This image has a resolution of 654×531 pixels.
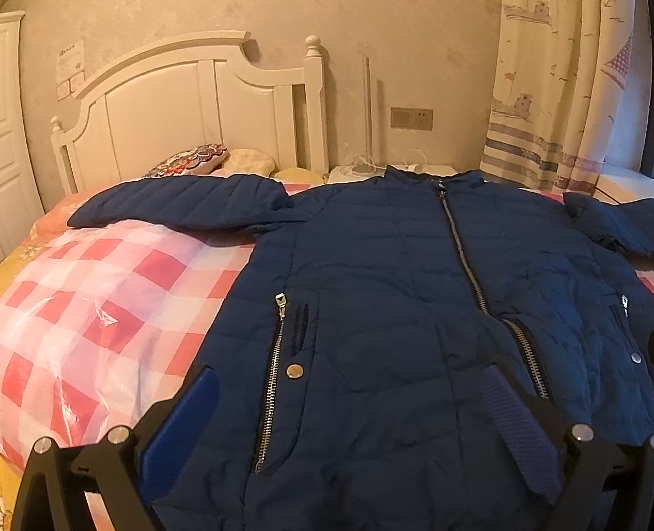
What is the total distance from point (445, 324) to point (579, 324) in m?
0.145

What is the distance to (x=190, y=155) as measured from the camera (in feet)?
3.434

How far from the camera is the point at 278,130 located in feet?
3.992

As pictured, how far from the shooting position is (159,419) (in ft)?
0.247

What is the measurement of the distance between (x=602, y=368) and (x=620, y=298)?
0.138 m

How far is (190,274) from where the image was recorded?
0.390m

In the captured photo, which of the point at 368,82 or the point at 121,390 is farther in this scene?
the point at 368,82

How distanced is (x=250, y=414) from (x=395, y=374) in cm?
10.7

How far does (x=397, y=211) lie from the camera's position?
18.90 inches

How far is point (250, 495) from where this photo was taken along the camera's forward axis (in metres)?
0.152

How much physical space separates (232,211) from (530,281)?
404mm

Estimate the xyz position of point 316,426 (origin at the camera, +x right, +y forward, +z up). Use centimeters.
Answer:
(-0.8, 19.2, -10.6)

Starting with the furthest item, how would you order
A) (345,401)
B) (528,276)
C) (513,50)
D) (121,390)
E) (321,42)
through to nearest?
1. (321,42)
2. (513,50)
3. (528,276)
4. (121,390)
5. (345,401)

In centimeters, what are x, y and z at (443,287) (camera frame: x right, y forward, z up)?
(11.3, 29.8, -2.2)

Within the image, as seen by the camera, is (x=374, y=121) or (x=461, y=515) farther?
(x=374, y=121)

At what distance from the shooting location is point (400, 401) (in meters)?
0.194

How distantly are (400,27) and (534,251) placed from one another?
1.113 m

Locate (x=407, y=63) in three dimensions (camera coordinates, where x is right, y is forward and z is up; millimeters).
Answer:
(301, 1053, 804)

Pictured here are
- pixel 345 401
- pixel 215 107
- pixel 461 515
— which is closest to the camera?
pixel 461 515

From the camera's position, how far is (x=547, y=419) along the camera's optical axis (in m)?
0.065

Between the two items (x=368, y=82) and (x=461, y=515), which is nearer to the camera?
(x=461, y=515)

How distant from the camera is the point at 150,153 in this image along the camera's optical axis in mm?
1297

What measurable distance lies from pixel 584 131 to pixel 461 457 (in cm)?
75.7
